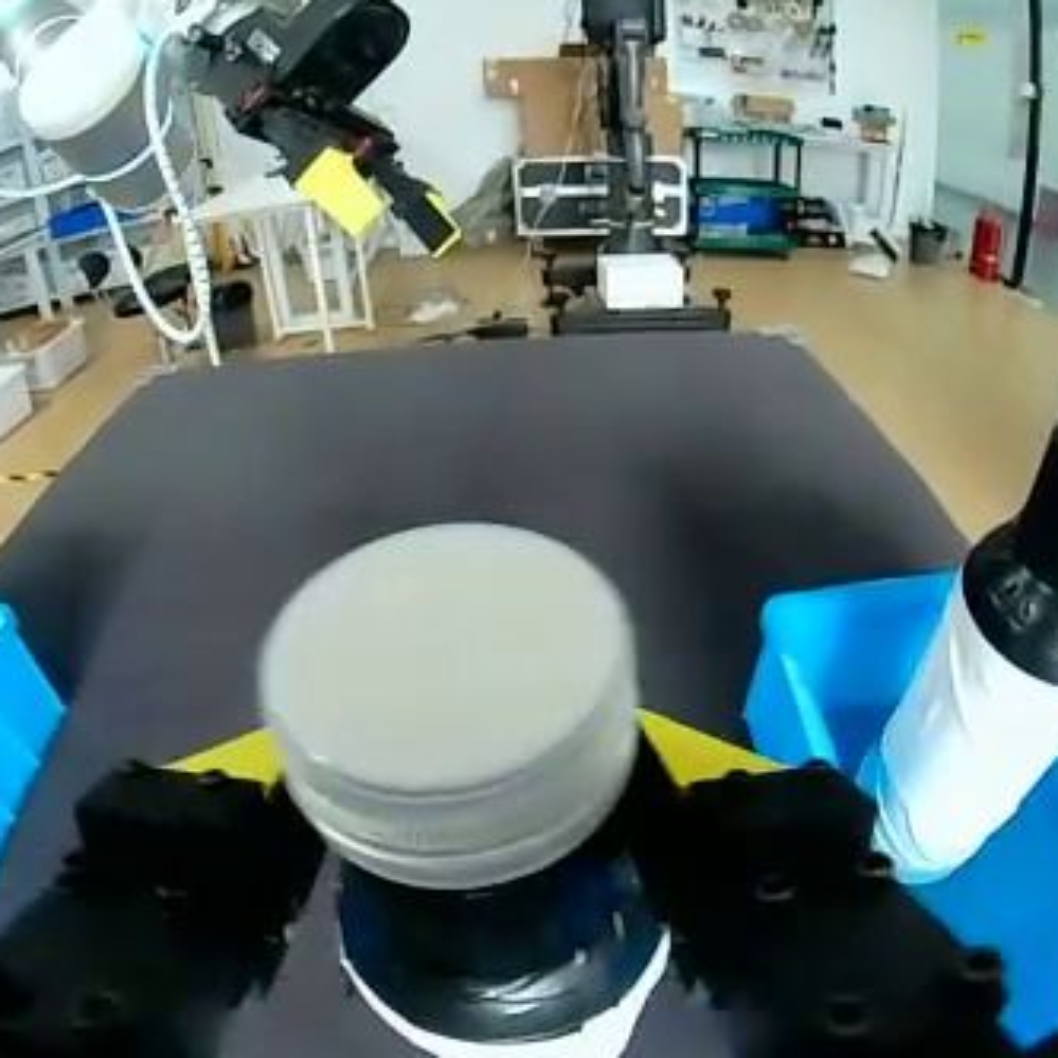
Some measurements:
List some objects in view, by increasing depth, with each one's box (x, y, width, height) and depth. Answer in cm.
white plastic bin: [19, 318, 70, 73]; 259.2 cm
white table: [194, 175, 181, 178]; 297.8 cm
red fire extinguisher: [969, 210, 35, 73]; 328.6 cm
cardboard box: [483, 57, 200, 99]; 345.6 cm
white table: [797, 130, 102, 118]; 392.2 cm

